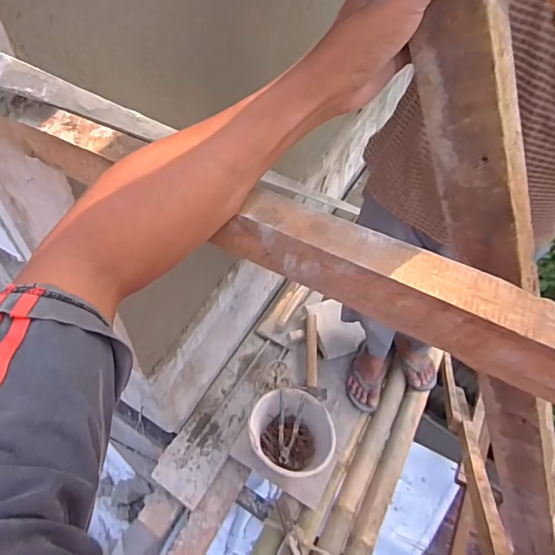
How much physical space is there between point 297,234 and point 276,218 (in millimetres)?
23

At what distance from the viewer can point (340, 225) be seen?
360 mm

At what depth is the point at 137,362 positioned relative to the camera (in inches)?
39.20

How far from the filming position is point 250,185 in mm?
360

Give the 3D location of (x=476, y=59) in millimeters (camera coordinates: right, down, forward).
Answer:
(142, -161, 357)

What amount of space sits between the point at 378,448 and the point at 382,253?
4.634 feet

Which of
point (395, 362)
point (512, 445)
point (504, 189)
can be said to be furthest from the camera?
point (395, 362)

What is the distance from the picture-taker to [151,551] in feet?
6.602

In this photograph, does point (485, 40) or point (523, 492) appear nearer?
point (485, 40)

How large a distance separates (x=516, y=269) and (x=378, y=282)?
0.596 ft

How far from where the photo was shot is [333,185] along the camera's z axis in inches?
75.92

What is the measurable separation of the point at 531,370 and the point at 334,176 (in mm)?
1646

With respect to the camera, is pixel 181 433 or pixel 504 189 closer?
pixel 504 189

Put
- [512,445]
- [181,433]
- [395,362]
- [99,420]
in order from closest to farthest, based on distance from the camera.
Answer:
[99,420] < [512,445] < [181,433] < [395,362]

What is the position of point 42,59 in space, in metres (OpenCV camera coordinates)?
(-0.263, -0.243, 0.467)

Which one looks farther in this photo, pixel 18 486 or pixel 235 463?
pixel 235 463

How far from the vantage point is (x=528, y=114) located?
0.747m

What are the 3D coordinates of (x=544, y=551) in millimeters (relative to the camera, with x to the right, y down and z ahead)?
(374, 392, 741)

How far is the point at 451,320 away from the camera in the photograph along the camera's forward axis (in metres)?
0.333

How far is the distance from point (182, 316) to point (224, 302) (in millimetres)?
213

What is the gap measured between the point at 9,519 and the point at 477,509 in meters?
1.435

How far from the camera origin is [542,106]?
0.734 metres

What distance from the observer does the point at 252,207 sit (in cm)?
37.5
